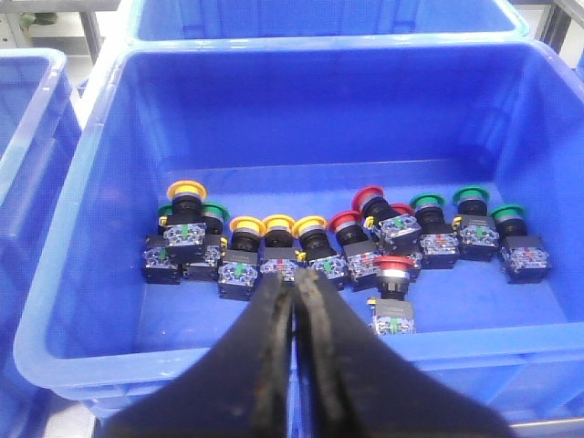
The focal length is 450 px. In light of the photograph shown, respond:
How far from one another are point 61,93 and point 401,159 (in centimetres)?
38.2

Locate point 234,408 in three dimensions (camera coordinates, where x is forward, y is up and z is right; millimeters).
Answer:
(61, -28, -8)

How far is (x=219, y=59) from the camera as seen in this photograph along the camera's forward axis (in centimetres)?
44.1

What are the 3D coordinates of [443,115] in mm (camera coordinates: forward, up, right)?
(516, 96, 173)

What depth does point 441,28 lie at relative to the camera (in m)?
0.634

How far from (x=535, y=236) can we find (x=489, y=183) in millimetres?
108

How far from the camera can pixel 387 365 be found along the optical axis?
73 millimetres

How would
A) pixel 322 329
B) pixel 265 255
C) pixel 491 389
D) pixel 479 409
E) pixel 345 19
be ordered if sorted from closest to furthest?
pixel 479 409 < pixel 322 329 < pixel 491 389 < pixel 265 255 < pixel 345 19

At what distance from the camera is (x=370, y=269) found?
428 millimetres

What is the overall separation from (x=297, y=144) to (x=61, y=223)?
297mm

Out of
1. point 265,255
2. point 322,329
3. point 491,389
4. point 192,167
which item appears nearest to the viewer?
point 322,329

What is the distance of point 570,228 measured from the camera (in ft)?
1.357

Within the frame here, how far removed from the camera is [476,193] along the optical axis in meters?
0.489

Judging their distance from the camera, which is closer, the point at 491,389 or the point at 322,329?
the point at 322,329

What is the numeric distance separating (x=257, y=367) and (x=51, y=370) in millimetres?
200

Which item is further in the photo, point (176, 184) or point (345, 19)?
point (345, 19)

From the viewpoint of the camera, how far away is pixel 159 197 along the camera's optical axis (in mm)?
506

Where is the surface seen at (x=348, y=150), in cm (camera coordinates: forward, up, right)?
(54.3, 5.9, 6.7)

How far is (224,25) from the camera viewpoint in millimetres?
688

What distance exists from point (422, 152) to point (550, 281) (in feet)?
0.663

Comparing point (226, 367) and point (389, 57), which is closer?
point (226, 367)

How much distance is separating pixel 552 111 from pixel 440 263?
0.590ft

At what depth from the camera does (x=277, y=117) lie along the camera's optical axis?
19.61 inches
